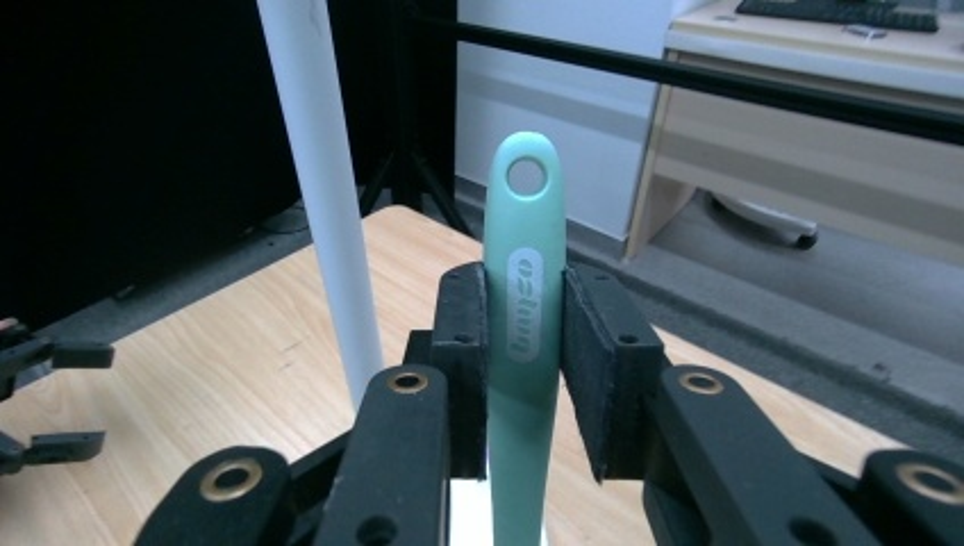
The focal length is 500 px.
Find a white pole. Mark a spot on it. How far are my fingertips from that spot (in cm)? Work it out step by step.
Where the fingertips would meet: pixel (519, 310), depth ≈ 11.2 cm
White pole: pixel (296, 26), depth ≈ 14.0 cm
Ahead = object depth - fingertip depth = 14.0 - 11.2 = 2.8 cm
Right of the fingertips ≈ -6.1 cm
Down from the fingertips ≈ -7.9 cm
Distance = sqrt(ahead^2 + right^2 + down^2) = sqrt(2.8^2 + (-6.1)^2 + (-7.9)^2) = 10.4 cm
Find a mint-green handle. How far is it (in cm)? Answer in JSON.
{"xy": [524, 240], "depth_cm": 9.9}
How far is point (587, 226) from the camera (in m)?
1.670
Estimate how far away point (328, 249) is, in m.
0.186
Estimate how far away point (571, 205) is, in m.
1.674
